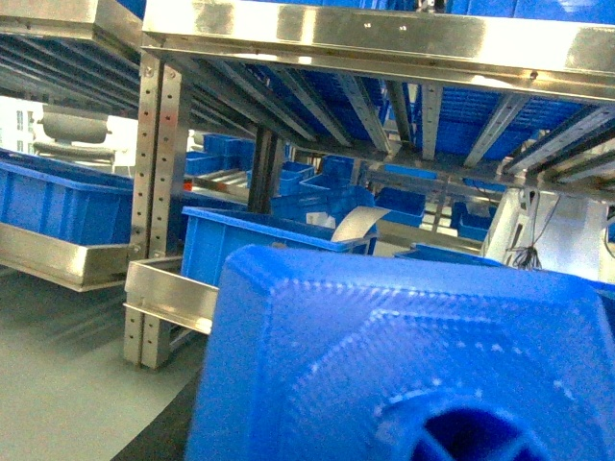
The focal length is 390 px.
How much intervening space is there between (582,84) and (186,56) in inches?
29.36

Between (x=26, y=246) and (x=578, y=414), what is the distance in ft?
3.911

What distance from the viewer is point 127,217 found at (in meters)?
1.082

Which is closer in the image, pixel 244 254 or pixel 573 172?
pixel 244 254

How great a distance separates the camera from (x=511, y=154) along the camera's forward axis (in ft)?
4.575

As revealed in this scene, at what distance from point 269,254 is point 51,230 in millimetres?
1104

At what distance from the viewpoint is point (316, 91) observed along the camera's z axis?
1.049 m

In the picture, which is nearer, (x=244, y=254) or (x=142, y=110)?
(x=244, y=254)

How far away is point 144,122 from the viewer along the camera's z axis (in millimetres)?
925

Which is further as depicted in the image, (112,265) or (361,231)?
(361,231)

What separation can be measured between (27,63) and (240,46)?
1.000m

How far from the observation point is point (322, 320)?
0.061m

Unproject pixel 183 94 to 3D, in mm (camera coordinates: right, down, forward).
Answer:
(-322, -350, 921)

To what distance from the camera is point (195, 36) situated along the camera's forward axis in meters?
0.737

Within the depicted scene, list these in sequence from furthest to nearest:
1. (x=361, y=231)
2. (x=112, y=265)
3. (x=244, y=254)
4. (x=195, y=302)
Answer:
(x=361, y=231) > (x=112, y=265) > (x=195, y=302) > (x=244, y=254)

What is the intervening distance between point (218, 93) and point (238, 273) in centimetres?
104.4

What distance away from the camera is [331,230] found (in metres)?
1.259

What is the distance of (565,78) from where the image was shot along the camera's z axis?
57.8 centimetres

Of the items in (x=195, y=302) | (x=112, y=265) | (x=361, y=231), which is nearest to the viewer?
(x=195, y=302)

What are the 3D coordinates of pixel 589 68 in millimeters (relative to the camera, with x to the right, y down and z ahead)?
(395, -249, 556)

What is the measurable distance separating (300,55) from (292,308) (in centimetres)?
72.5

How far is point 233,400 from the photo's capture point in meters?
0.061

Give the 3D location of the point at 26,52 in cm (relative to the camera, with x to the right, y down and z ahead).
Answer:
(-81.4, -52.6, 107.2)
